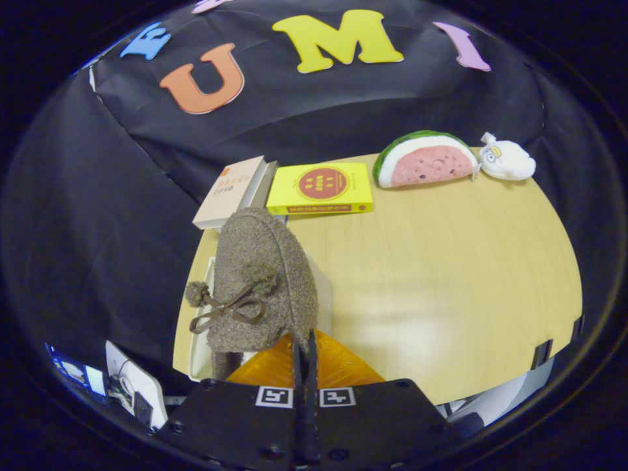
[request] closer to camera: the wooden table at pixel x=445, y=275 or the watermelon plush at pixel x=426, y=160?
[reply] wooden table
